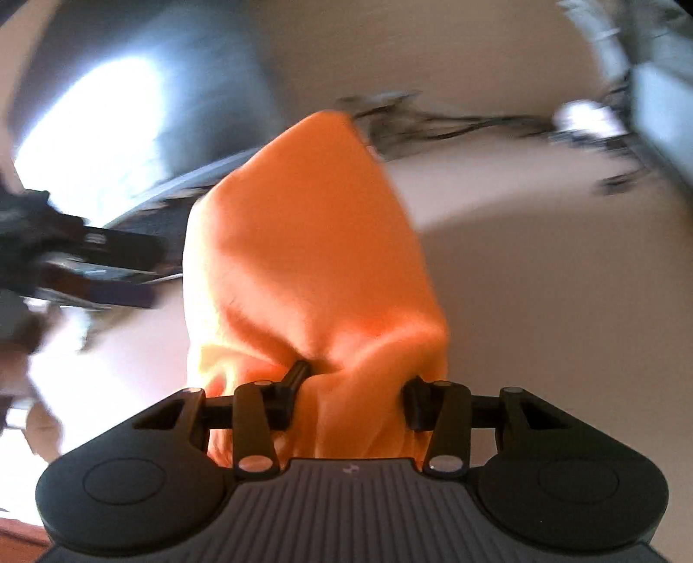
From where this photo was taken, how far away is the spot at column 529, row 91? Use millimeters. Answer: 393 mm
What distance is the spot at column 247, row 487 from the camera at? Use millimeters. Answer: 50 mm
Please tell me the depth of the spot at column 528, row 432 as seen from the camera. Use millimeters. Answer: 63 mm
which one is more distant the spot at column 76, row 212 or the spot at column 401, row 46 Answer: the spot at column 76, row 212
Let me know whether the spot at column 394, row 59 is farther from the camera than 640 mm. Answer: no
Does the spot at column 510, row 410 lie beyond 100 mm of the camera? Answer: no
Find the real distance, not the image one, between the spot at column 510, row 410 and the spot at column 394, row 59. Use millimeters. Answer: 483 mm
